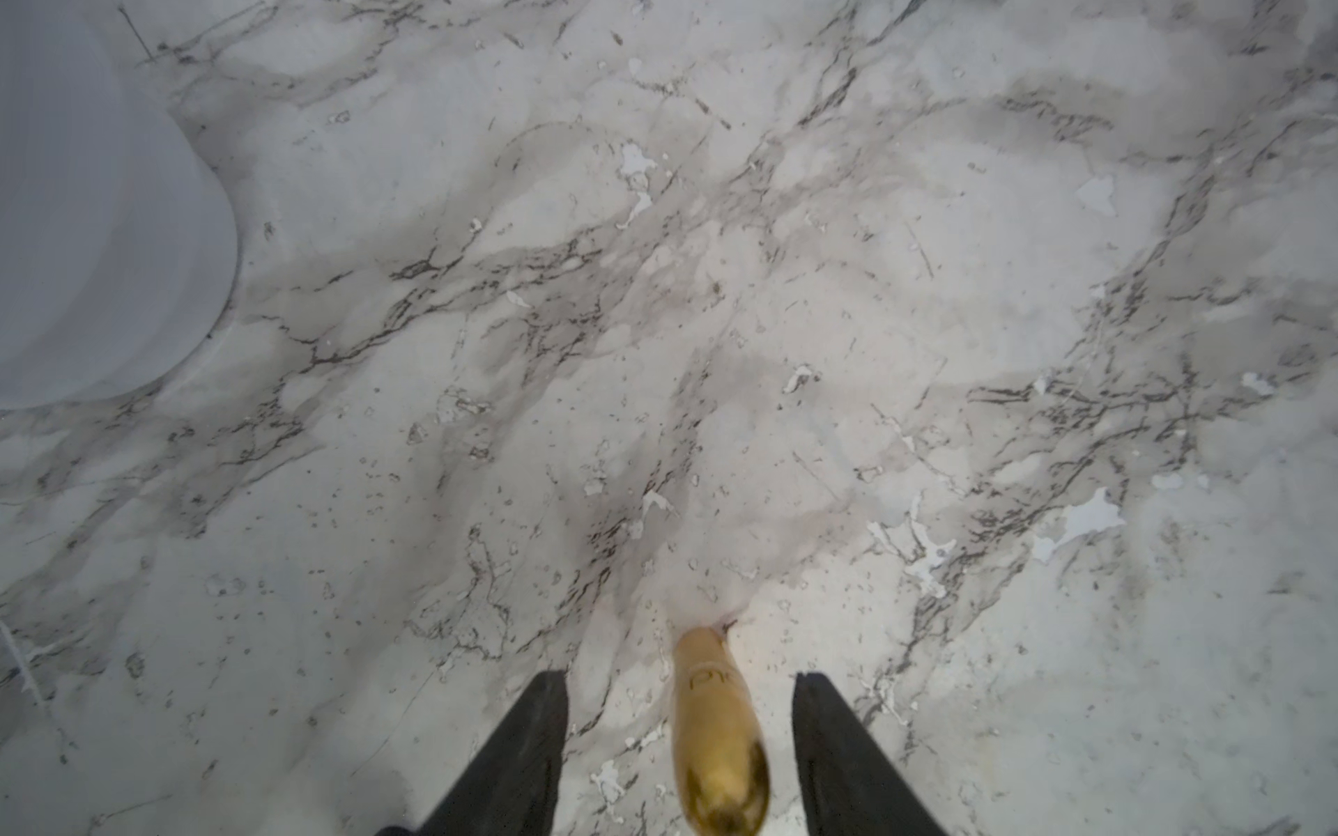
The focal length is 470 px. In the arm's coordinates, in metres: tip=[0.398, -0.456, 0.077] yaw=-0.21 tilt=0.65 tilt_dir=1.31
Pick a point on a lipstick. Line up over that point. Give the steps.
Lipstick: at (717, 738)
Where the gripper would land: (669, 630)
Gap right in the image ≈ 0.007 m
Gap up in the image ≈ -0.005 m
Image right, in the arm's axes = (cos(yaw), sin(yaw)) = (cos(-0.21), sin(-0.21)) = (0.978, -0.208)
Image up, in the arm's axes = (-sin(yaw), cos(yaw)) = (0.208, 0.978)
Move = gap right × image right + gap up × image up = 0.007 × (0.978, -0.208) + (-0.005) × (0.208, 0.978) = (0.006, -0.006) m
Target = tip + move = (0.398, -0.456) + (0.006, -0.006) = (0.404, -0.462) m
Distance to move = √(0.006² + (-0.006)²) = 0.008 m
Already lined up (within 0.02 m)? 0.008 < 0.02, so yes
